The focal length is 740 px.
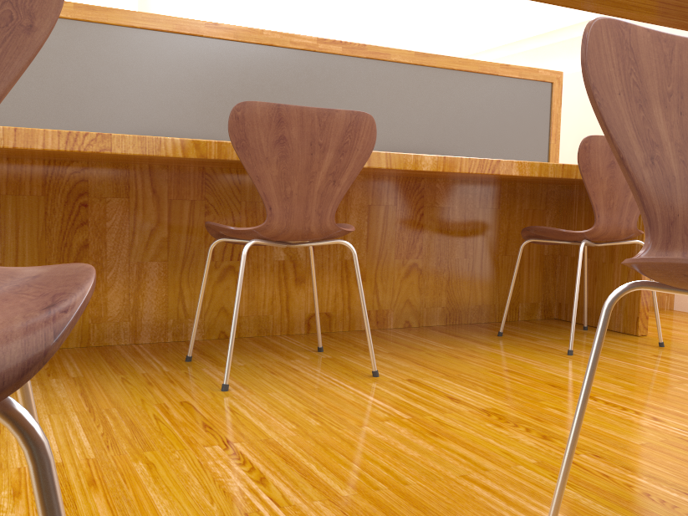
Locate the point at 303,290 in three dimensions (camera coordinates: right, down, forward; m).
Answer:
(-0.14, 0.11, 2.57)

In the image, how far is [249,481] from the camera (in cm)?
119

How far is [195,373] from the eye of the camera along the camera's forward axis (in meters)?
1.95

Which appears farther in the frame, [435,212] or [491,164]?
[435,212]

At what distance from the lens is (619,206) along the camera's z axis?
7.76 ft

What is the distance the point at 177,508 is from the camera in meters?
1.09

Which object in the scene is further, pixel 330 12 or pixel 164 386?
pixel 330 12

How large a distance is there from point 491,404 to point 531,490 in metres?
0.52

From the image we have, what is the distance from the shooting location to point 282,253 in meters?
2.53

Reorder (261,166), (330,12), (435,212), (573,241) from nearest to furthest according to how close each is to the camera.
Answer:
(261,166)
(573,241)
(435,212)
(330,12)

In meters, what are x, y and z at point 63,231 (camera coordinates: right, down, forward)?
(-0.83, -0.08, 2.22)

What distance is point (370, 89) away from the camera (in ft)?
8.78

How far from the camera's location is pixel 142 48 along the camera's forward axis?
7.64 feet

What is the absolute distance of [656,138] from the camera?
37.4 inches

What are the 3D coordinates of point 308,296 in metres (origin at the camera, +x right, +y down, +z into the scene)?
(-0.12, 0.13, 2.58)

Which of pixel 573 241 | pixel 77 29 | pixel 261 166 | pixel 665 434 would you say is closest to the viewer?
pixel 665 434

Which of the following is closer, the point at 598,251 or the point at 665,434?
the point at 665,434

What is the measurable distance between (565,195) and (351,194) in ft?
3.15

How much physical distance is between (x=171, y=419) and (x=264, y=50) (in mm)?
1406

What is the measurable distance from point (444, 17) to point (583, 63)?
4.55 metres

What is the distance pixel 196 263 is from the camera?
7.88 ft

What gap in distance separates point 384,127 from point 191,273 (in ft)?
2.89

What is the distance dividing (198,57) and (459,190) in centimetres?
106
